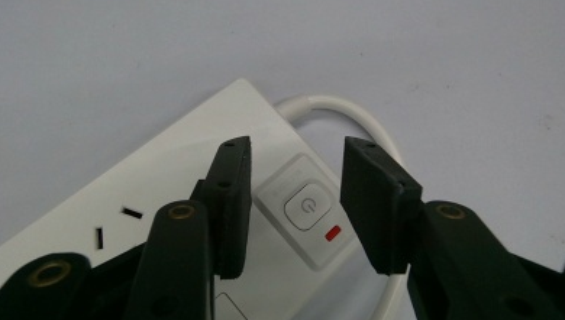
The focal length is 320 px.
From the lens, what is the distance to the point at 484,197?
0.16 meters

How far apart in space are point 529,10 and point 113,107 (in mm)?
253

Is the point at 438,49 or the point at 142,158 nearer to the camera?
the point at 142,158

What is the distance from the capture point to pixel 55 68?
0.496ft

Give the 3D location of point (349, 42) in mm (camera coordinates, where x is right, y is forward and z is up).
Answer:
(38, 177, 66)

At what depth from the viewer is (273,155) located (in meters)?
0.13

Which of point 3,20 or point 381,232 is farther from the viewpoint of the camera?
point 3,20

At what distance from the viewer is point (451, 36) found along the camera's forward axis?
0.615ft

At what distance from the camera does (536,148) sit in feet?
0.57

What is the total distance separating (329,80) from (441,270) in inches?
4.94

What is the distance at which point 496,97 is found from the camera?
0.586 feet

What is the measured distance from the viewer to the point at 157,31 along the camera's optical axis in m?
0.16

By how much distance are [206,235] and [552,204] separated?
18.4cm

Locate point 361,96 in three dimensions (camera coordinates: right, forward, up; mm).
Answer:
(42, 168, 34)

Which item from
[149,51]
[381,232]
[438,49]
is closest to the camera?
[381,232]

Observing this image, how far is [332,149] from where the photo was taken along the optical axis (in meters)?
0.16

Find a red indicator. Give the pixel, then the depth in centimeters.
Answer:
(333, 233), 11.8 centimeters
